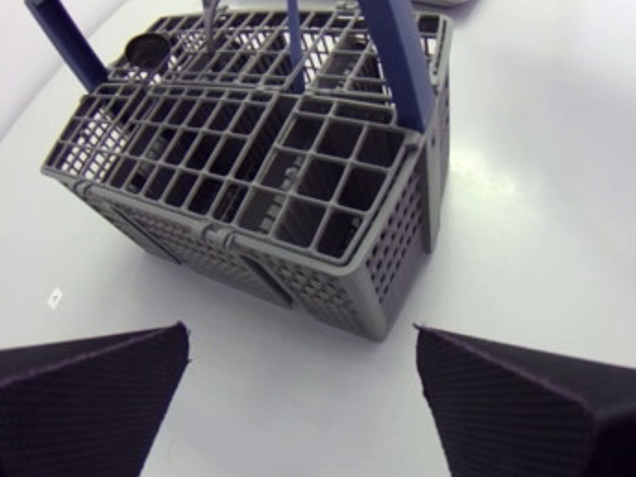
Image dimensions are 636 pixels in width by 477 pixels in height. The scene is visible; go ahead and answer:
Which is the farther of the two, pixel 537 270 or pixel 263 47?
pixel 537 270

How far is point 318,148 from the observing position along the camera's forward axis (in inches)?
6.55

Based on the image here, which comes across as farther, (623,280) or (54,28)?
(623,280)

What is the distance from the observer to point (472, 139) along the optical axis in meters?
0.291

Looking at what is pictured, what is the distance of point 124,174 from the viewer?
0.201 m

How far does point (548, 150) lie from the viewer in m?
0.270

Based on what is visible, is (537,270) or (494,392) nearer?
(494,392)

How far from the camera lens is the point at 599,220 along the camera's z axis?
0.774ft

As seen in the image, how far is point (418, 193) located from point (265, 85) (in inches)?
3.54

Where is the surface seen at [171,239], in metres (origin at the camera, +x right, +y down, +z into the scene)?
(-0.082, 0.001, 0.223)

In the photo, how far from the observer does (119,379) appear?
7.1 cm

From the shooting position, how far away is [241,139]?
18.4 cm

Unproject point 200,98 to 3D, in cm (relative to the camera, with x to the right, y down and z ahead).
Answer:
(-6.0, -7.1, 20.0)

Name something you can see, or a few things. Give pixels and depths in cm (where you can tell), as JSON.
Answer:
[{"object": "basket", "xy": [280, 167], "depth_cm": 17.7}, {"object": "blue stick", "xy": [293, 0]}]

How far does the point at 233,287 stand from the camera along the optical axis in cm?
28.5

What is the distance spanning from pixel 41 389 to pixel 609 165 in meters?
0.332

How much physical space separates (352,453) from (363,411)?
0.086 feet

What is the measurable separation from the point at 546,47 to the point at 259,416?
384 mm
